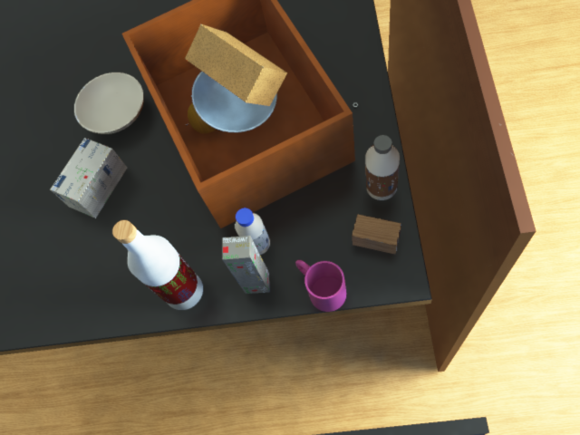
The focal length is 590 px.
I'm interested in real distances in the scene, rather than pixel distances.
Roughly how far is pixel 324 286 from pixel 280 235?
137 millimetres

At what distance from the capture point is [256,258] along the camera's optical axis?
3.250 ft

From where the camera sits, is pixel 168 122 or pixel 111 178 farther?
pixel 111 178

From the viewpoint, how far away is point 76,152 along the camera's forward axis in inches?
46.71

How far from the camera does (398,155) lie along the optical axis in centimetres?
104.8

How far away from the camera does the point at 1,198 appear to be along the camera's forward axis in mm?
1263

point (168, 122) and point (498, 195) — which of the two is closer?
point (498, 195)

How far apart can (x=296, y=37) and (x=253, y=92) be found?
5.95 inches

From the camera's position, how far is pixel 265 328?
6.163 feet

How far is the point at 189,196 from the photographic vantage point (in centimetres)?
120.6

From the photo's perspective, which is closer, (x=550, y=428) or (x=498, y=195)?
(x=498, y=195)

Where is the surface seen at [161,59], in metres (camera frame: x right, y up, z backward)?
(-0.274, 0.338, -1.270)

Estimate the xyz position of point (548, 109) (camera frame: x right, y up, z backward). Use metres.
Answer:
(0.898, 0.376, -2.063)

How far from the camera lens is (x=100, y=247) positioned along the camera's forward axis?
3.888 ft

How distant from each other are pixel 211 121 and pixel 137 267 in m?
0.374

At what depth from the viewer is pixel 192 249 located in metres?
1.158

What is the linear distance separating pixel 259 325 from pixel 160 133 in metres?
0.822

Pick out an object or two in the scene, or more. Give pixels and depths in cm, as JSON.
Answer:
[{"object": "mug", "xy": [323, 285], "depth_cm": 109.1}, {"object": "bottle", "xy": [159, 266], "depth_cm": 93.3}, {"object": "box", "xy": [235, 66], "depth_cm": 106.5}]
